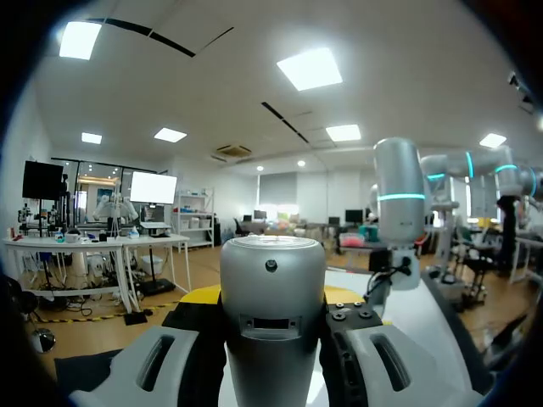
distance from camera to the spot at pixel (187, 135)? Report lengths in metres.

3.20 metres

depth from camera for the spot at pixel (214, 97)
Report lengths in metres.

2.08 metres

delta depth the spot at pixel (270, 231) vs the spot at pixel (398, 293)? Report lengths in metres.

2.03 metres

